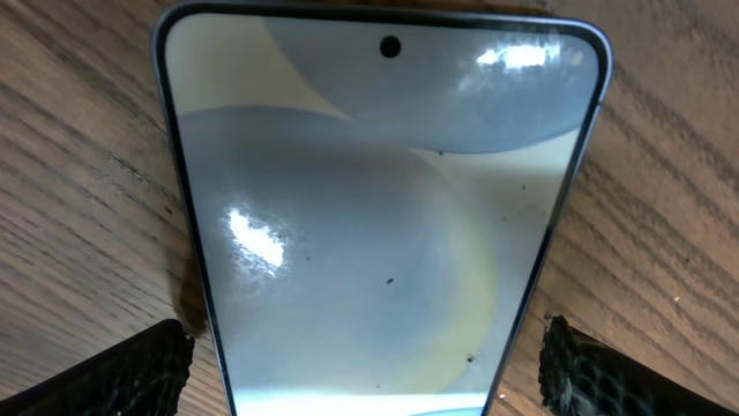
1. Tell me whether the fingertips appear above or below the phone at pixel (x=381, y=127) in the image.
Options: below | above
below
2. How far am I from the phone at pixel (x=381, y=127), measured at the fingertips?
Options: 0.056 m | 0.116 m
0.056 m
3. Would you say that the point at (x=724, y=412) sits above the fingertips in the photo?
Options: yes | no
no
